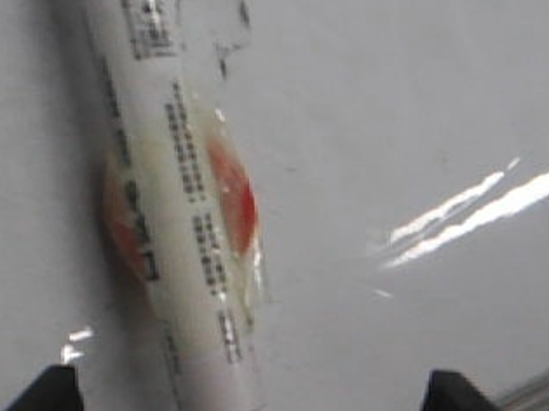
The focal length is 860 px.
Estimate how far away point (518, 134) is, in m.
0.221
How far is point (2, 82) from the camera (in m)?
0.165
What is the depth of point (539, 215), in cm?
22.1
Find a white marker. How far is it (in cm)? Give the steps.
Pixel: (171, 185)
Opposite edges: (134, 219), (219, 199)
Size in the image = √((219 − 134)² + (219 − 199)²) = 87 px
Real size ≈ 1.6 cm
Distance = focal length × real size / size in the image = 860 × 1.6 / 87 = 15.8 cm
